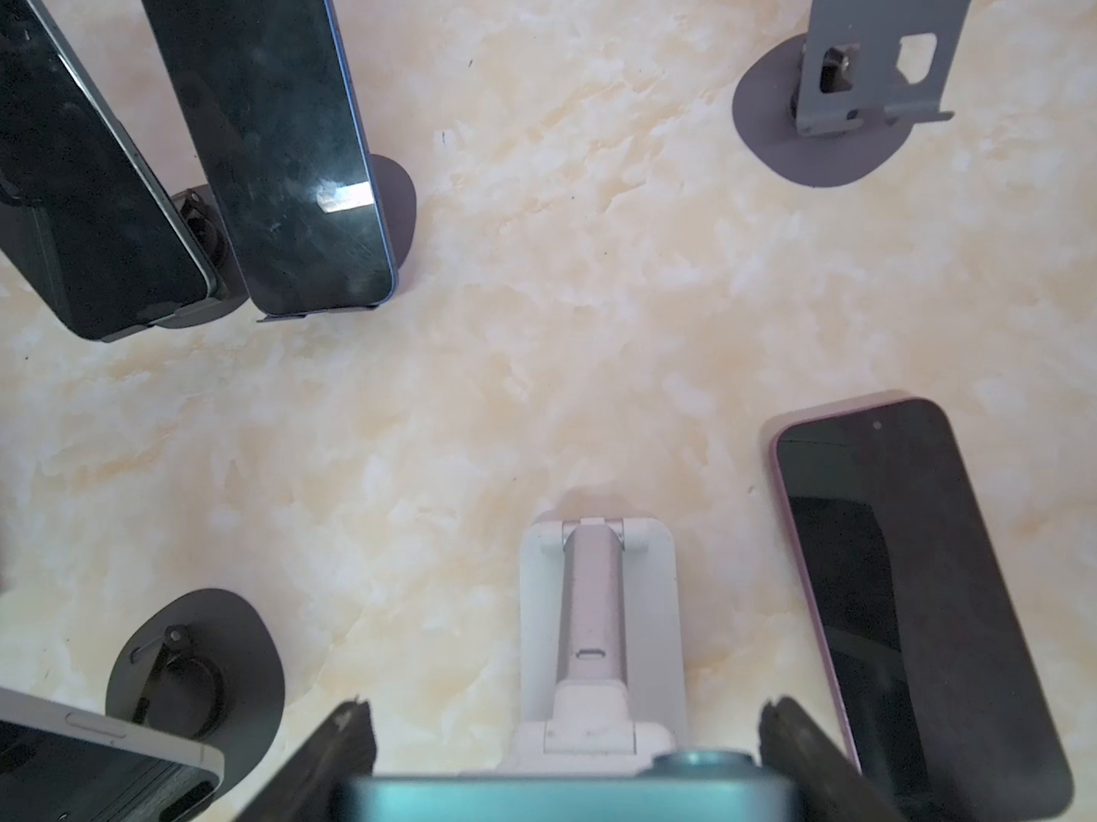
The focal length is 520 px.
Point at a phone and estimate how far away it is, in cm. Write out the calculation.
Position in the image: (943, 709)
Edges: (822, 651), (1005, 587)
Size in the image = √((1005 - 822)² + (651 - 587)²) = 194 px
Physical size ≈ 7.2 cm
Depth = focal length · physical size / size in the image = 520 · 7.2 / 194 = 19.3 cm
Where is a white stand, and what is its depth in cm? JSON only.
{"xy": [603, 696], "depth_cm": 14.9}
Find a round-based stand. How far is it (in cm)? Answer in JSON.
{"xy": [197, 670], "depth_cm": 22.9}
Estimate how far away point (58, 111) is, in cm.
20.0
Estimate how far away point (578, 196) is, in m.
0.268
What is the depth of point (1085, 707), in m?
0.192
